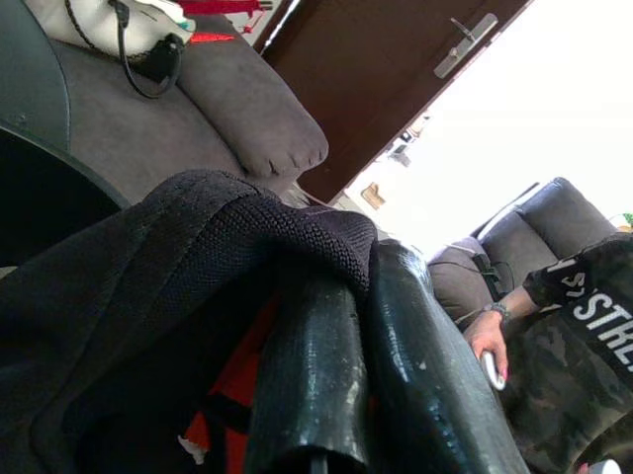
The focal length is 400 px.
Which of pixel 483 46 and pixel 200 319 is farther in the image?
pixel 483 46

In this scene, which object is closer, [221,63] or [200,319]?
[200,319]

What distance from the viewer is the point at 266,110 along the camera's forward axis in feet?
2.866

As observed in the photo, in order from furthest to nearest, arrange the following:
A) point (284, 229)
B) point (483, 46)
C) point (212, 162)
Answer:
1. point (483, 46)
2. point (212, 162)
3. point (284, 229)

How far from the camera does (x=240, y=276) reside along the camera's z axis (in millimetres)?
76

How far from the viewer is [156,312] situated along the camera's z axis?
2.86 inches

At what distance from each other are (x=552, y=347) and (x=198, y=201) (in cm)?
101.9

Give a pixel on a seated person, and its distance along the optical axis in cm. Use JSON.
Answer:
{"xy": [574, 337], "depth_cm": 87.7}

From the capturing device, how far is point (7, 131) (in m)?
0.232

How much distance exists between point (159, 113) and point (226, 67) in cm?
21.9

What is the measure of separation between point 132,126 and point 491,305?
0.888 metres

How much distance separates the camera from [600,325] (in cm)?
85.1

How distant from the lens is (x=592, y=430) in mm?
840

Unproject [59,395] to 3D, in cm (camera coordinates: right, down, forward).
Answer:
(-5.9, 3.6, 8.9)

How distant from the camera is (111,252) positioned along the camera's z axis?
7.7 centimetres

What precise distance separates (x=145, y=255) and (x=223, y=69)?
867mm

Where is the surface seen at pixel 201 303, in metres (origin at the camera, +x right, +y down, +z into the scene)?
(-0.022, 0.013, 0.075)

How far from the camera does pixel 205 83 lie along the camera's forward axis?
2.696 ft
